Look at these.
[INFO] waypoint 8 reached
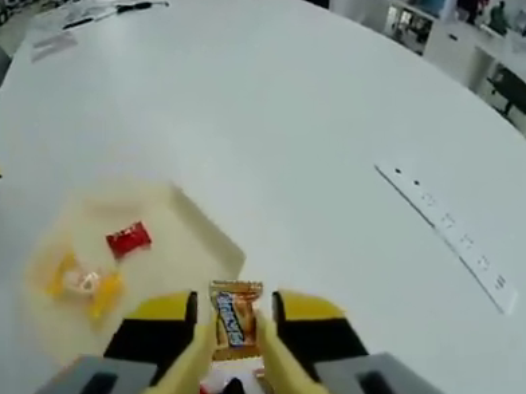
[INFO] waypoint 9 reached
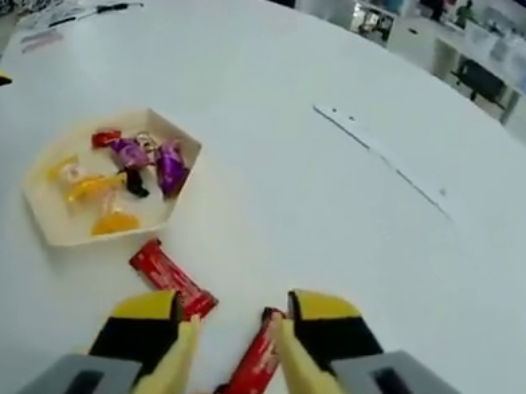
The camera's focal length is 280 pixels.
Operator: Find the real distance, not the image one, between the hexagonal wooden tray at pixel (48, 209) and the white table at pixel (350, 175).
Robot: approx. 36.9 centimetres
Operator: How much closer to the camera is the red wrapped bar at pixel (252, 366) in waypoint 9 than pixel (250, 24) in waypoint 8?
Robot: 52.7 centimetres
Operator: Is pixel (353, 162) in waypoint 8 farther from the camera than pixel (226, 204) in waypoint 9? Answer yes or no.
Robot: yes
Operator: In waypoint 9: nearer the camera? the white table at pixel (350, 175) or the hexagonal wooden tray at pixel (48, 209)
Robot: the hexagonal wooden tray
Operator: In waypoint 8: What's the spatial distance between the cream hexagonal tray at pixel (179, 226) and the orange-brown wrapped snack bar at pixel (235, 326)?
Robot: approx. 18.2 centimetres
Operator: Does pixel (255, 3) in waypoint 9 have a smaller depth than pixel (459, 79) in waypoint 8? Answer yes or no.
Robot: yes
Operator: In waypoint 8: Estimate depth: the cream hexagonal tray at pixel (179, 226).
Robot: approx. 27.8 centimetres
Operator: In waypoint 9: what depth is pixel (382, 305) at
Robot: approx. 24.7 centimetres
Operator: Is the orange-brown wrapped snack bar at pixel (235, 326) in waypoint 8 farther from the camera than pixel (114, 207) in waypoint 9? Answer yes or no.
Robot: no
